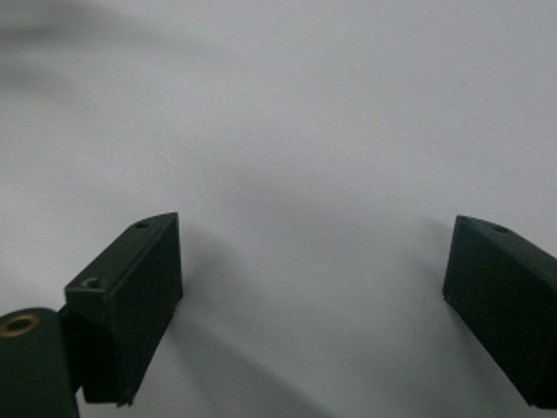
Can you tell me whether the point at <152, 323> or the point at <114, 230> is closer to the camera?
point at <152, 323>

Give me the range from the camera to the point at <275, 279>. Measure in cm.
10.4

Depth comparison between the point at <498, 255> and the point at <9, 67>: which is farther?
point at <9, 67>

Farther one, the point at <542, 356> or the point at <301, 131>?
point at <301, 131>

